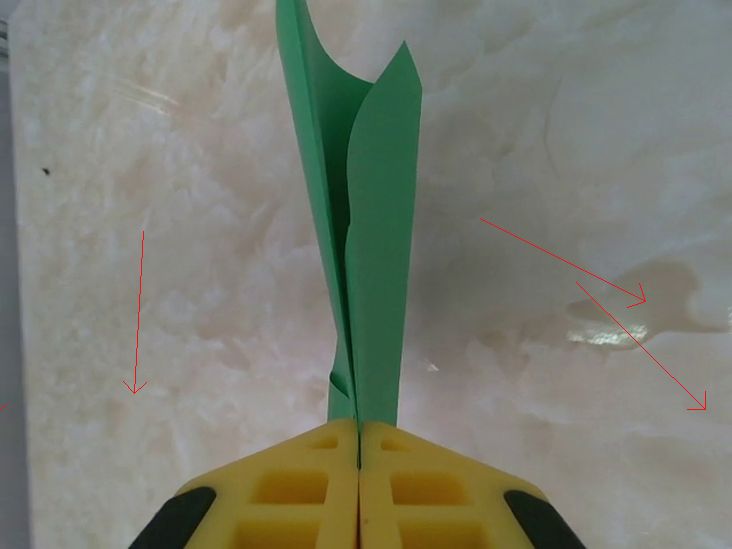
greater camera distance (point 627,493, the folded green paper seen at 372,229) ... point 627,493
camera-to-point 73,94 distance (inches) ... 15.5
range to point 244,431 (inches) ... 10.2
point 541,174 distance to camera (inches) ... 6.7
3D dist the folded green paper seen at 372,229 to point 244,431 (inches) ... 7.9
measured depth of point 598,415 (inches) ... 6.2
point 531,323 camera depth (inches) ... 6.7
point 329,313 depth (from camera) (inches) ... 8.9
